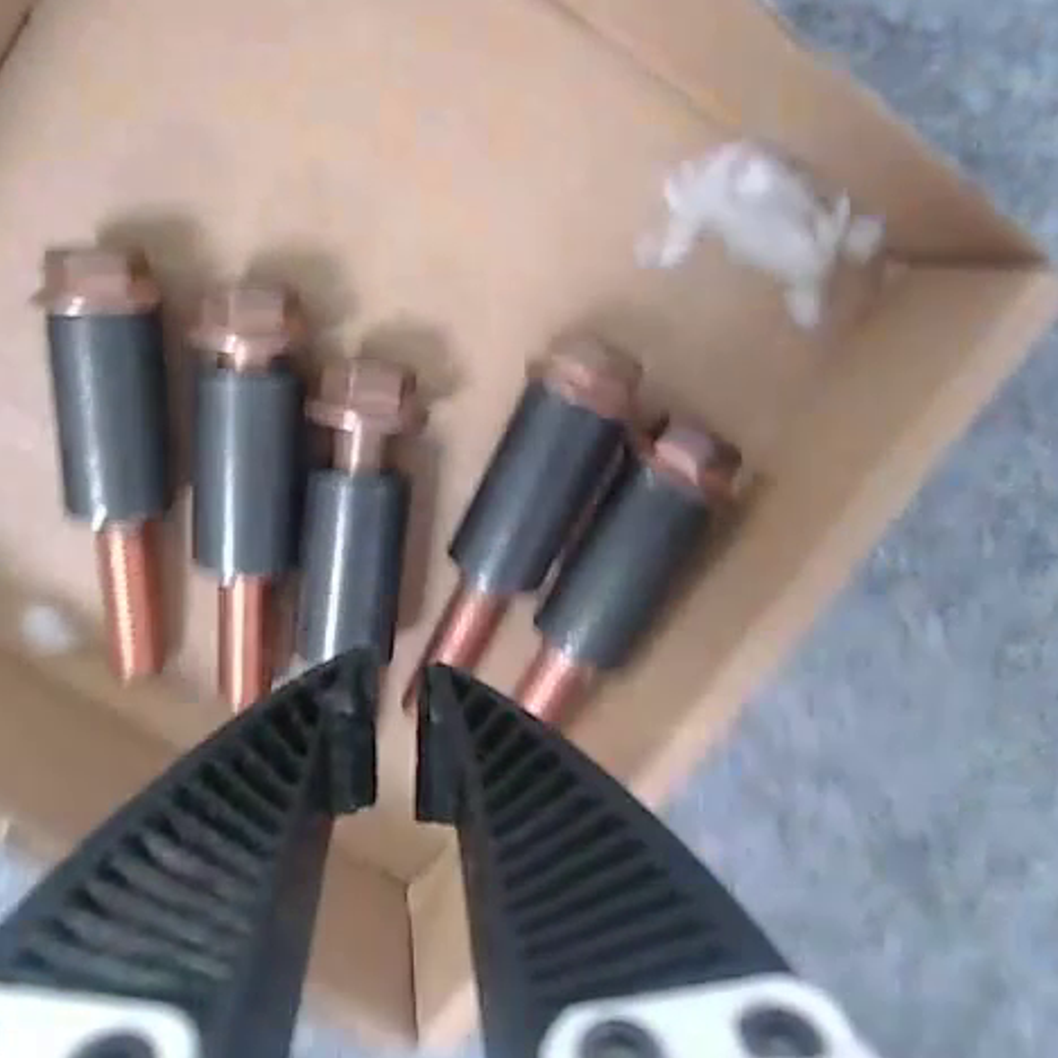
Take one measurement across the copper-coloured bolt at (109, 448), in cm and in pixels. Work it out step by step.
Real span ≈ 7.5 cm
Endpoints: (94, 247), (127, 679)
Apparent span = √((127 − 94)² + (679 − 247)²) = 433 px
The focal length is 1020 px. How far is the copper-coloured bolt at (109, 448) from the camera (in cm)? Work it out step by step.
Depth = focal length × real span / apparent span = 1020 × 7.5 / 433 = 17.7 cm
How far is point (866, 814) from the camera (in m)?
0.197
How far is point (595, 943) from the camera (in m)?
0.085
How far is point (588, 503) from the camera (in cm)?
17.8
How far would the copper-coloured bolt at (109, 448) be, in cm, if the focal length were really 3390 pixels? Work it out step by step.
Depth = focal length × real span / apparent span = 3390 × 7.5 / 433 = 58.7 cm
